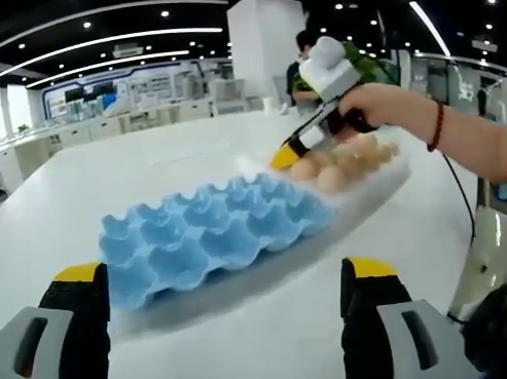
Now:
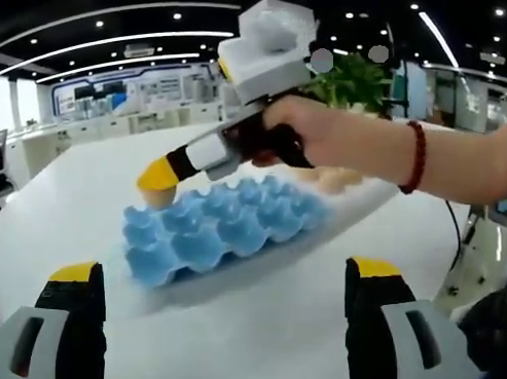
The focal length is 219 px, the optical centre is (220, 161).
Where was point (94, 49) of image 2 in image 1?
[82, 51]
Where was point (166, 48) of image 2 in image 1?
[154, 47]
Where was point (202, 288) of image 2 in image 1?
[187, 308]
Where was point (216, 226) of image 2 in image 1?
[201, 236]
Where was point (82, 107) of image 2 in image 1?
[73, 109]
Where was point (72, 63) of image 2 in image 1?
[61, 66]
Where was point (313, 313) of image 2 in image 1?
[315, 335]
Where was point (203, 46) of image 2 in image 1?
[192, 43]
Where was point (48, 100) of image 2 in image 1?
[39, 104]
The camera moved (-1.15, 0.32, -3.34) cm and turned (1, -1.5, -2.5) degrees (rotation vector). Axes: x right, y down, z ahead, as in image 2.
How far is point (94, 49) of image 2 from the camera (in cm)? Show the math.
Same point in image 1: (82, 51)
Lens distortion: too large to triangulate
Depth by eye ≈ 480.5 cm
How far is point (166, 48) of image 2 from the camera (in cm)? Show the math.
Same point in image 1: (154, 47)
Lens distortion: too large to triangulate
Depth by eye ≈ 539.0 cm
